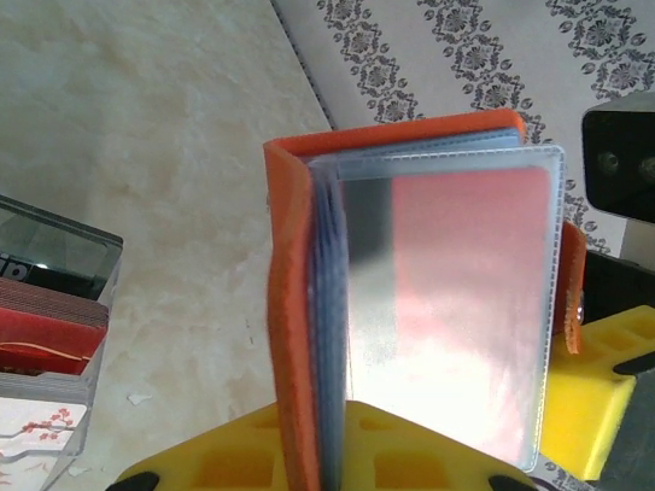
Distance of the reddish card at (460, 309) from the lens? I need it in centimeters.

11.1 centimetres

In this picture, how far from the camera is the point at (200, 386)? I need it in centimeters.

33.2 centimetres

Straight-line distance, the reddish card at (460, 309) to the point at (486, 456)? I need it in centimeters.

4.6 centimetres

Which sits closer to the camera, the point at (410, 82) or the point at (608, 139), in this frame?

The point at (608, 139)

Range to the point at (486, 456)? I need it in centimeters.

6.8 centimetres

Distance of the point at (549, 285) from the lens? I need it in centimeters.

10.9 centimetres

